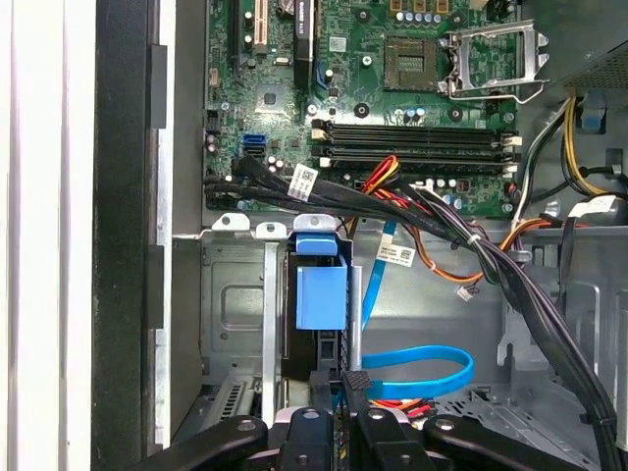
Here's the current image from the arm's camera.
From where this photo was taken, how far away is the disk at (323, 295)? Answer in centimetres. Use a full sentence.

Seen from the camera, the disk at (323, 295) lies at a depth of 16.1 cm.

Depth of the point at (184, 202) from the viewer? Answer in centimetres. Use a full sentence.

The depth of the point at (184, 202) is 24.1 cm.

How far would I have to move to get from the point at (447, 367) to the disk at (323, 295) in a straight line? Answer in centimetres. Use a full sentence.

Between the point at (447, 367) and the disk at (323, 295), the distance is 21.4 cm.

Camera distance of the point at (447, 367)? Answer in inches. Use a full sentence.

The point at (447, 367) appears at a camera distance of 12.8 in.

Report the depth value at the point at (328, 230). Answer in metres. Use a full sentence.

Relative to the camera, the point at (328, 230) sits at a depth of 0.160 m.

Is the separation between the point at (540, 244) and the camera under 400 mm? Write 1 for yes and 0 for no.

1

